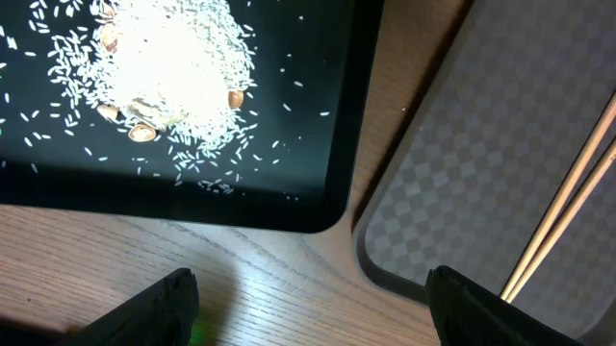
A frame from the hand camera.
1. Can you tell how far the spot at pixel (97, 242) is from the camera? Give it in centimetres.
Close to 24.6 cm.
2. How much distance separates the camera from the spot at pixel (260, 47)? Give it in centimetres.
Maybe 22.3 cm.
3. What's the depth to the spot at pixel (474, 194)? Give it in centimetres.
About 26.8 cm.
